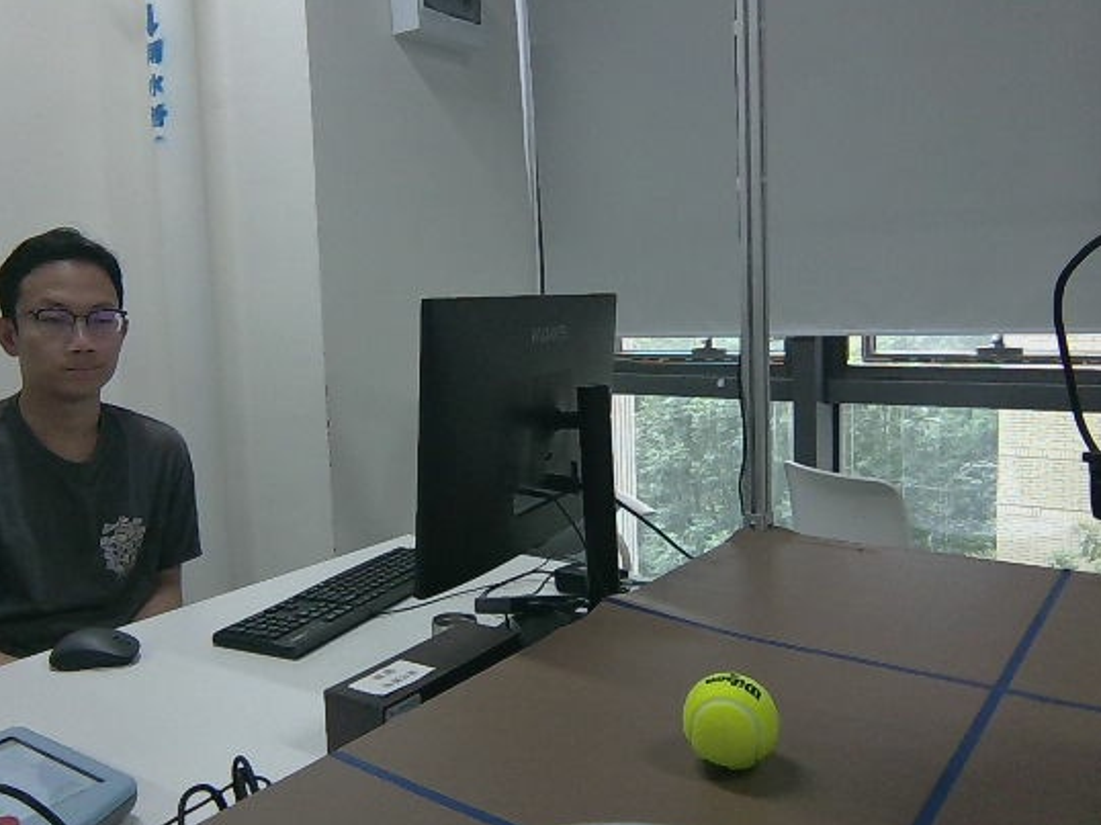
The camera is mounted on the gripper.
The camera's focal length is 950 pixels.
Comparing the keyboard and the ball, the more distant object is the keyboard.
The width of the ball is 66 millimeters.
